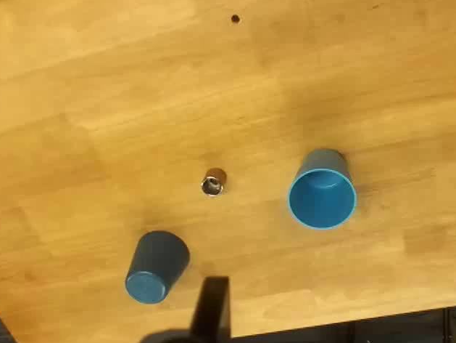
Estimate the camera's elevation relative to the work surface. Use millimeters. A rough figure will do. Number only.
613
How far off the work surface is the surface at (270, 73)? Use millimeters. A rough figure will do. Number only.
0
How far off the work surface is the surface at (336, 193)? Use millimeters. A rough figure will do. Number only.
39
